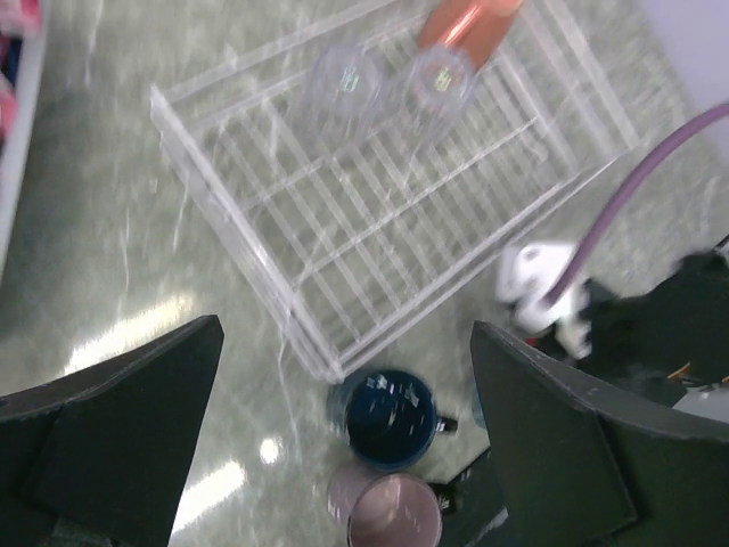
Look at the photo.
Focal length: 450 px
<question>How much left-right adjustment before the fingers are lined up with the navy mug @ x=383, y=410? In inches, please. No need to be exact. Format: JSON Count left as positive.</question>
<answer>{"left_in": -1}</answer>
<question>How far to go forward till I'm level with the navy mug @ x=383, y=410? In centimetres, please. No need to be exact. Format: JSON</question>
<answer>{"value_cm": 10}</answer>
